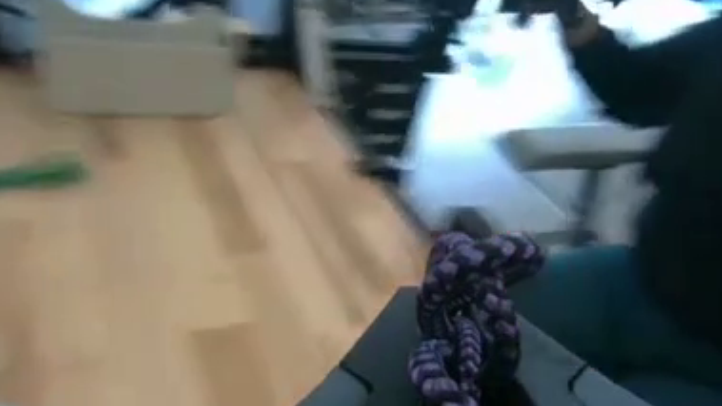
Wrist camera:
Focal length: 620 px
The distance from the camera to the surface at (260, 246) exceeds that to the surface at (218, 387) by 128 mm.
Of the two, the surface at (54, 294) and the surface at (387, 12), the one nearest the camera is the surface at (54, 294).
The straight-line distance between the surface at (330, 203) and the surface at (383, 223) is 56 mm.
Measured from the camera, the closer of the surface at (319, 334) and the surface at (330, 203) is the surface at (319, 334).
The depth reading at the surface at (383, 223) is 587 mm.
